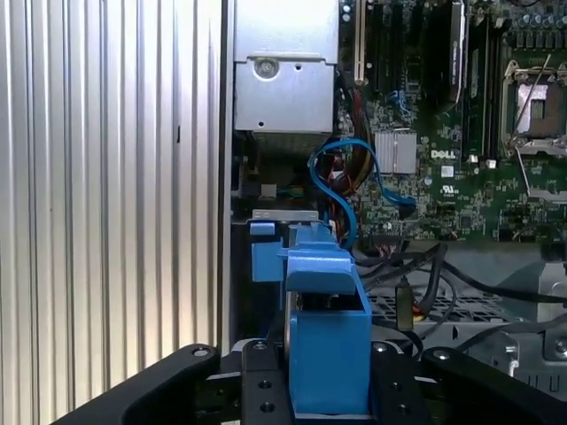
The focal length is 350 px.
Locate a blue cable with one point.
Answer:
(374, 160)

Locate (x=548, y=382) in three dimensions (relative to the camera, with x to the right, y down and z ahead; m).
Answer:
(0.231, 0.143, 0.302)

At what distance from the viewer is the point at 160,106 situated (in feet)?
1.260

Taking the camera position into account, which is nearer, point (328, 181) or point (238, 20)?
point (238, 20)

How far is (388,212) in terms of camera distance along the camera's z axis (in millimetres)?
372

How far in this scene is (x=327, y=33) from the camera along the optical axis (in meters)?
0.221

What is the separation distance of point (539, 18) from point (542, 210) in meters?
0.203

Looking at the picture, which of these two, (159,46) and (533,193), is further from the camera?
(159,46)

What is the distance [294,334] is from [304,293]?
13 mm

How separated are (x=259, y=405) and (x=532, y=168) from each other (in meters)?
0.414

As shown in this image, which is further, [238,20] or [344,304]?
[238,20]

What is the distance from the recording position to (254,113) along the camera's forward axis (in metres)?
0.221

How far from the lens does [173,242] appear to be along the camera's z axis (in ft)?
1.276

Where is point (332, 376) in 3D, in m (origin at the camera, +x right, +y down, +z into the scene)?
(0.015, 0.047, 0.103)

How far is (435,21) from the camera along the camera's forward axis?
0.338m

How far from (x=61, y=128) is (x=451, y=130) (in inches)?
16.57

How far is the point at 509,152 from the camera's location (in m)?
0.374

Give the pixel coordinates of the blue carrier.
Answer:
(323, 274)

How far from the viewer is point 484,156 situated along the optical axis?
358 mm
